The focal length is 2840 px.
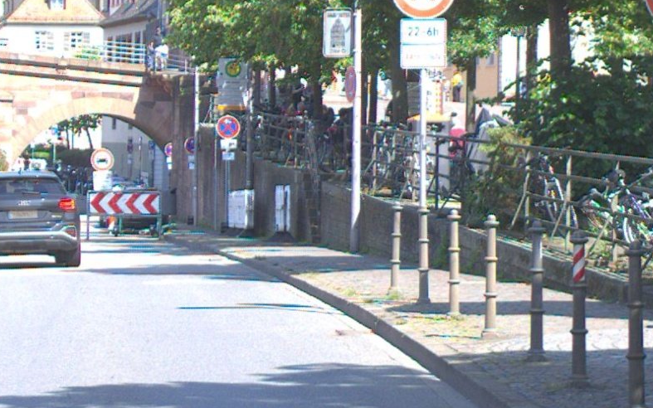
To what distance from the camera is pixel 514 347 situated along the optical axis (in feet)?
63.9

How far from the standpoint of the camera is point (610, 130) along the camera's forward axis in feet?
113

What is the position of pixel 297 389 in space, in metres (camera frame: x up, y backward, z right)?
(-1.17, -18.01, -0.19)

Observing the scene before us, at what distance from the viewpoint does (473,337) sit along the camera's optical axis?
20.7 m

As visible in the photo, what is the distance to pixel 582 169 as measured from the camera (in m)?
34.5

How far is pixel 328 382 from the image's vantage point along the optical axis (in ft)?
60.0

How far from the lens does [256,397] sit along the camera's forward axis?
17124 millimetres

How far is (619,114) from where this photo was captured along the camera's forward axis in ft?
115

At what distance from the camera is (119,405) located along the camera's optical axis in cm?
1684

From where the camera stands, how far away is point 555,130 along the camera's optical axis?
115 feet
